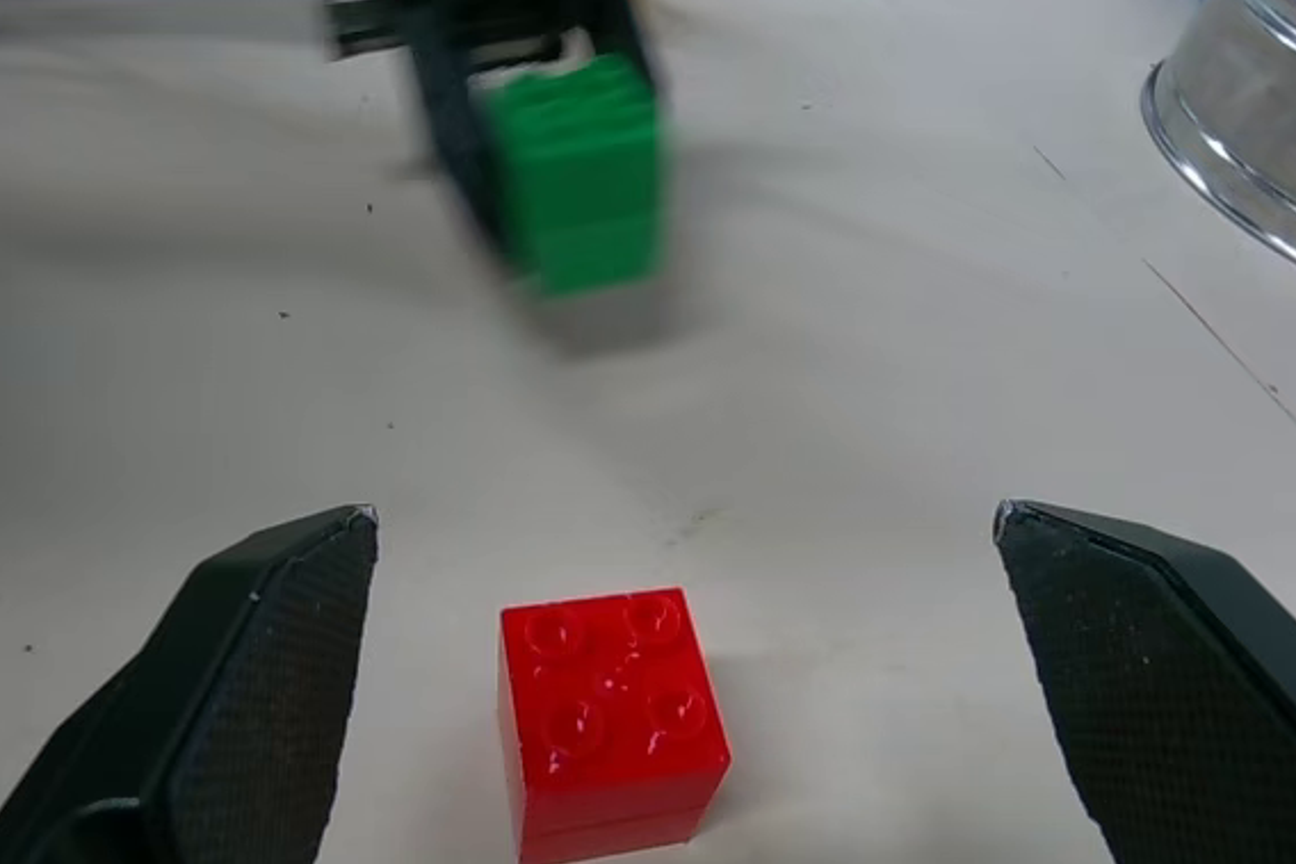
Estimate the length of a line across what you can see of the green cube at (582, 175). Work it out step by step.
Physical span ~ 4.7 cm
Endpoints: (567, 73), (598, 285)
Span in pixels = sqrt((598 - 567)**2 + (285 - 73)**2) = 214 px
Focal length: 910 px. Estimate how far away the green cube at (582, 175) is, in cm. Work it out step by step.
Depth = focal length * physical span / span in pixels = 910 * 4.7 / 214 = 20.0 cm
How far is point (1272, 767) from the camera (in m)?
0.062
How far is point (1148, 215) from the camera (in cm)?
33.6
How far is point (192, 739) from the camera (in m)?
0.060
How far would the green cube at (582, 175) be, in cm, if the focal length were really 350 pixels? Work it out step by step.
Depth = focal length * physical span / span in pixels = 350 * 4.7 / 214 = 7.7 cm
